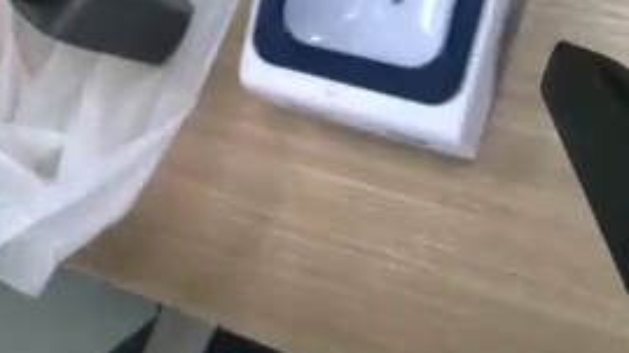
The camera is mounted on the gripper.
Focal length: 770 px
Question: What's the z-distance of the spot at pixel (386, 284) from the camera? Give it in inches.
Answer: about 13.9 in

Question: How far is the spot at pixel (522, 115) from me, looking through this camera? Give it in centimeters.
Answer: about 33.6 cm

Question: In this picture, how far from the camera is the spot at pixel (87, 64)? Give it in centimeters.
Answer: about 38.9 cm

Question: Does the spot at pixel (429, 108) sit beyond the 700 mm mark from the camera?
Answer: no

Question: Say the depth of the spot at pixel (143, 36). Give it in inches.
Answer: about 13.5 in

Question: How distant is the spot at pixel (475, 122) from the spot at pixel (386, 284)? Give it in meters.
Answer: about 0.087 m

